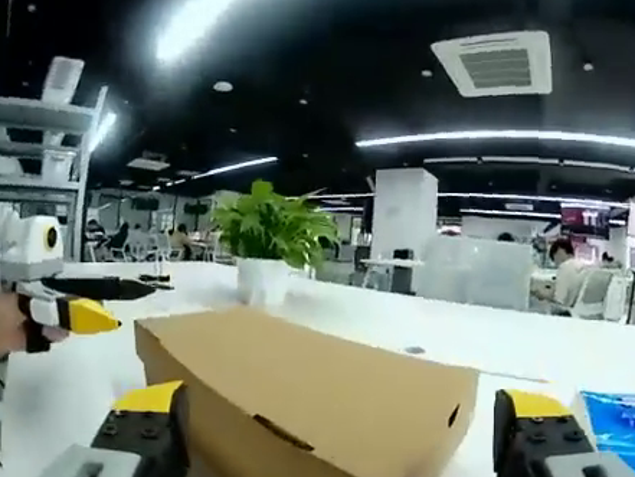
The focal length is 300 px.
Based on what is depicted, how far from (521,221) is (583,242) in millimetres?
2595

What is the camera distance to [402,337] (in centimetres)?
58.1

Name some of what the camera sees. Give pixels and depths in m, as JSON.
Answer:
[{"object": "plant", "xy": [265, 234], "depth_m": 0.757}, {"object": "box", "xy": [308, 417], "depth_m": 0.137}]

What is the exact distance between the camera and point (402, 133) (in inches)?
150.26

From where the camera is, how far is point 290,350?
0.786 feet

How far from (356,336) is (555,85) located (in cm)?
306.5

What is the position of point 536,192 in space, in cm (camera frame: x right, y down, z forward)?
(402.0, -92.4, 450.3)

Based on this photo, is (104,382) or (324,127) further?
(324,127)

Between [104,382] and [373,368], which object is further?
[104,382]

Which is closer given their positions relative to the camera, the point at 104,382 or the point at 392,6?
the point at 104,382

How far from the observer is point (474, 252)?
1064 millimetres

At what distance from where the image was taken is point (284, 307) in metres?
0.791

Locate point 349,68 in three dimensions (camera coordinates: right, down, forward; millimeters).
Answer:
(284, -1642, 2581)

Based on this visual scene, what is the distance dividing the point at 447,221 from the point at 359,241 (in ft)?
5.808

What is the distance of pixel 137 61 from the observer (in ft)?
7.654

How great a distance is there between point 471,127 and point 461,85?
108.5 centimetres

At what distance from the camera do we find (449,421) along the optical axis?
135 millimetres

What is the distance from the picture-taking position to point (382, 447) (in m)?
0.109
